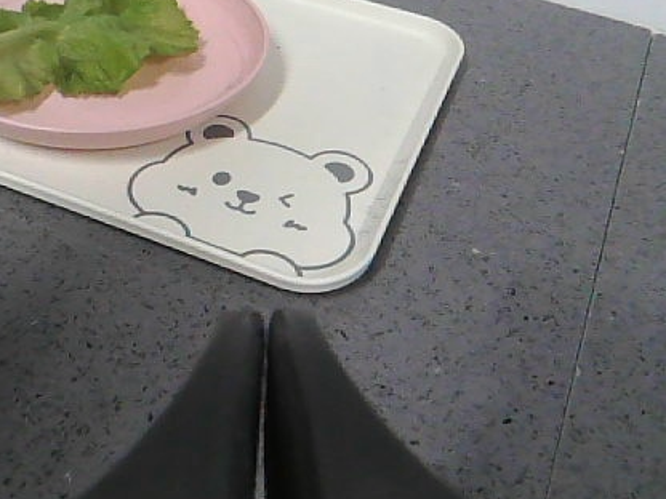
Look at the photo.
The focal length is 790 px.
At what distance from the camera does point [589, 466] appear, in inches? 12.5 inches
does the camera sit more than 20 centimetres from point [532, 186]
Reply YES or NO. YES
